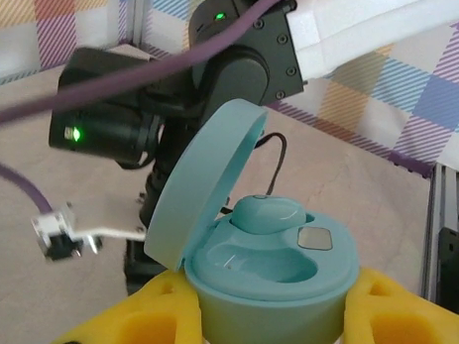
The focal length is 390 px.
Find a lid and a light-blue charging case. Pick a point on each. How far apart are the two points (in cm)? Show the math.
Lid: pixel (200, 183), depth ≈ 7.9 cm
Light-blue charging case: pixel (273, 268), depth ≈ 8.7 cm
Difference in the image plane ≈ 2.4 cm
Depth difference = 8.7 - 7.9 = 0.8 cm
Straight-line distance = sqrt(difference in the image plane^2 + depth difference^2) = sqrt(2.4^2 + 0.8^2) = 2.5 cm
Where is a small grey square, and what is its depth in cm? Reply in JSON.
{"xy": [312, 238], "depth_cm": 9.4}
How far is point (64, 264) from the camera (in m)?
0.406
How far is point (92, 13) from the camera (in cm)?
78.6
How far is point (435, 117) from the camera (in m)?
0.761
